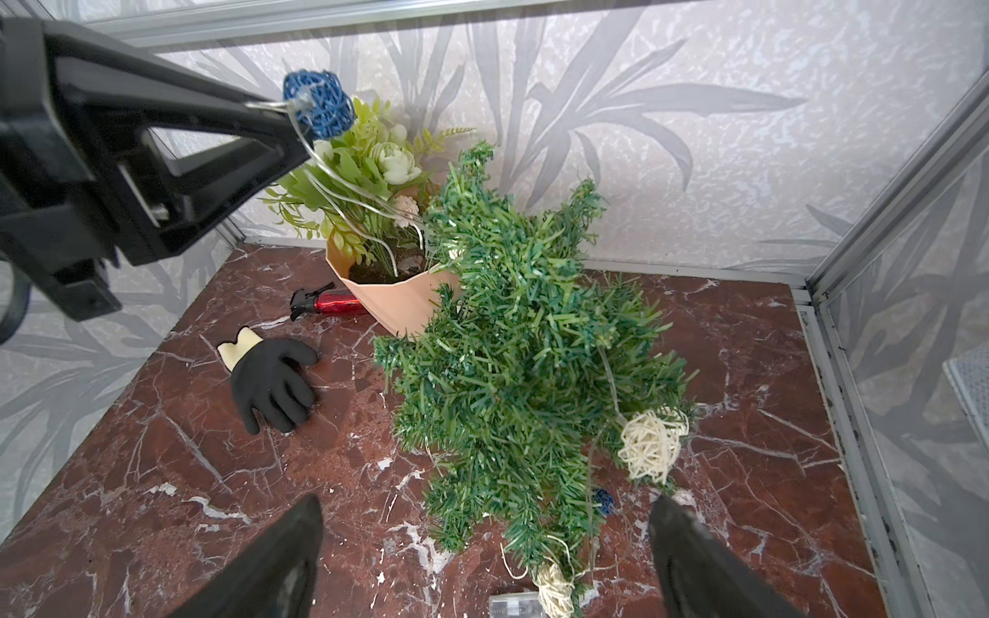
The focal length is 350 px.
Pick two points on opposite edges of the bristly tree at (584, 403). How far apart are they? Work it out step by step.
Real span: about 19.1 cm
Endpoints: (411, 333), (680, 442)
Span in the image = sqrt((680 - 411)^2 + (442 - 333)^2) = 290 px
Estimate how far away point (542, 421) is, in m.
0.191
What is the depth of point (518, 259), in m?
0.183
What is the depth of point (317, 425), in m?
0.538
